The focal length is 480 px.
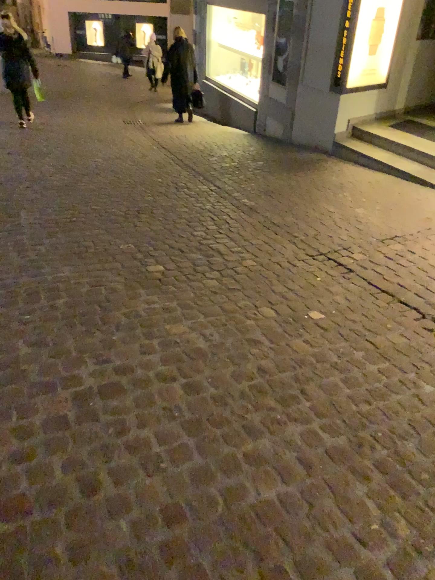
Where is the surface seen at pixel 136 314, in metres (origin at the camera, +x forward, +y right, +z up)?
(2.45, -0.41, -0.16)

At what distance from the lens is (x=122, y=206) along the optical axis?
4.03 m

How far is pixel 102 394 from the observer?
1878 millimetres

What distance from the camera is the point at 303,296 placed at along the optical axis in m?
2.75

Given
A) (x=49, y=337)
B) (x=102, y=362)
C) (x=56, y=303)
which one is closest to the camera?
(x=102, y=362)

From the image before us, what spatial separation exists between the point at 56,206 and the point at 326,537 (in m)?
3.30

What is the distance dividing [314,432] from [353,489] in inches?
10.1

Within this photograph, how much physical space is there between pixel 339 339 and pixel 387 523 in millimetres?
1023

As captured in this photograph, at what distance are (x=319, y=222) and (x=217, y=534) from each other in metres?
2.96

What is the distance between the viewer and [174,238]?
3.49m

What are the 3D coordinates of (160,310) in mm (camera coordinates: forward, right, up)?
(2512, -292, -140)

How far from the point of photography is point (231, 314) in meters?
2.52

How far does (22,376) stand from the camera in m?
1.94

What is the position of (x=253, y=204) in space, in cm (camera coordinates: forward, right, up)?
(426, 33, 71)

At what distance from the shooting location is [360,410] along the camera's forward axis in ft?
6.22

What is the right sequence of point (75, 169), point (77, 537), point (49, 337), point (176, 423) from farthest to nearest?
point (75, 169) → point (49, 337) → point (176, 423) → point (77, 537)

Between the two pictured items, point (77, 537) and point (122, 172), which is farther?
point (122, 172)

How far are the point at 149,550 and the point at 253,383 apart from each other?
2.74 feet

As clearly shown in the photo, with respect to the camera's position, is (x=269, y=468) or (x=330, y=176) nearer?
(x=269, y=468)

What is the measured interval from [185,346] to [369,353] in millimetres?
869

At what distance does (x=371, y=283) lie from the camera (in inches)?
118

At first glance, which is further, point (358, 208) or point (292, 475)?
point (358, 208)

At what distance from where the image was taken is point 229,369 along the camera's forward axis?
208 centimetres
